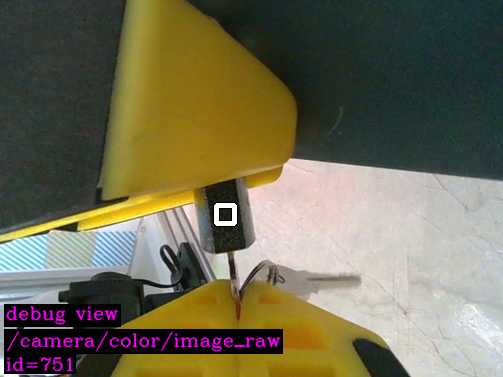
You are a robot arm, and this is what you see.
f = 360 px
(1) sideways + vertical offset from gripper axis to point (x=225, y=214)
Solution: Left 0.3 cm; up 2.9 cm.
